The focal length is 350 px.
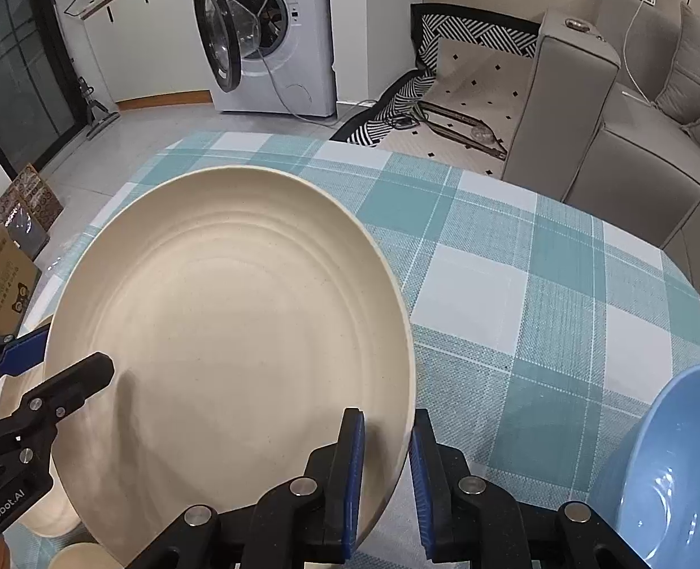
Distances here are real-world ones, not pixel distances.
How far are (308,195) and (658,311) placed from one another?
0.993ft

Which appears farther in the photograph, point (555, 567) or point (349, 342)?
point (349, 342)

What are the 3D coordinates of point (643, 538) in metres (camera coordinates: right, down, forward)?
(0.188, 0.156, 0.114)

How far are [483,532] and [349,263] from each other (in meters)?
0.117

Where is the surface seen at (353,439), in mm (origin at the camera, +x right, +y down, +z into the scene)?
(0, 45, 94)

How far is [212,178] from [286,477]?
0.148 m

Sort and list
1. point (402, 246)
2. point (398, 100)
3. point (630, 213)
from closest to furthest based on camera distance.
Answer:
point (402, 246)
point (630, 213)
point (398, 100)

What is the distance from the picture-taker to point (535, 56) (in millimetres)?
567

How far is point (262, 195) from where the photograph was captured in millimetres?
166

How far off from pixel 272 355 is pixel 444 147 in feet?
3.733

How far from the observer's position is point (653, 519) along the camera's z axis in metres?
0.120

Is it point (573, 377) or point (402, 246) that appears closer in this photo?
point (573, 377)

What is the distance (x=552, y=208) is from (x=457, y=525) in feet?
1.027

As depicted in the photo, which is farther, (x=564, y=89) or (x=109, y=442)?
(x=564, y=89)

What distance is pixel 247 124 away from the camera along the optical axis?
4.369ft

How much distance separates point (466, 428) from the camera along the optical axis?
0.188 metres

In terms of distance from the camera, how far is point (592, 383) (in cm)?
19.2

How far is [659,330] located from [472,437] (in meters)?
0.202

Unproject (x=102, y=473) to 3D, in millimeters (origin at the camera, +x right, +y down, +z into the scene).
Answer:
(-138, 93, 130)

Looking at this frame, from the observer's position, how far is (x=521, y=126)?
0.720 m

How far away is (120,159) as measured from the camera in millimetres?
1394

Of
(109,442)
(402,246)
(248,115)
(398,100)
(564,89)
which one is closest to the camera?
(109,442)

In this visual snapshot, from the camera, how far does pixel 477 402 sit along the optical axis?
197 mm
